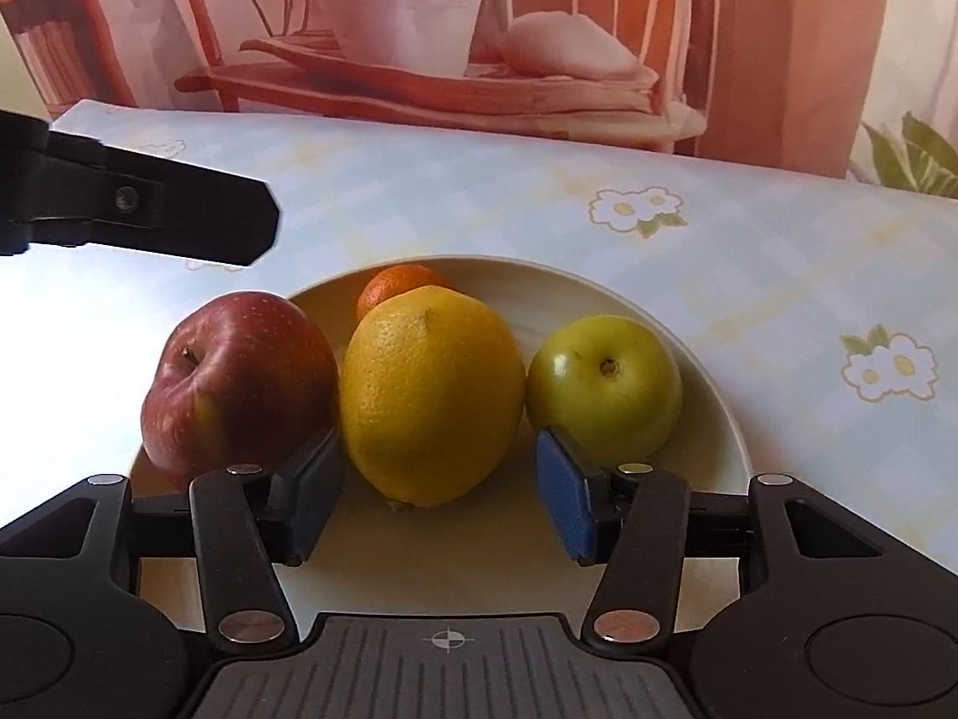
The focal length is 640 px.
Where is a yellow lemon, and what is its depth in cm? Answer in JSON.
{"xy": [434, 377], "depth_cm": 16.8}
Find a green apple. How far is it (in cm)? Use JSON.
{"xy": [605, 381], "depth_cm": 17.4}
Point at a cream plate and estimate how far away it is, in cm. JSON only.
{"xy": [477, 554], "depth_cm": 18.4}
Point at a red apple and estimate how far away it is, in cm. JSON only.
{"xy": [245, 385], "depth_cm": 17.2}
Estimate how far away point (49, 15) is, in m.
0.535
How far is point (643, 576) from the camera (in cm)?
6.6
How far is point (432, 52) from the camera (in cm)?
43.3
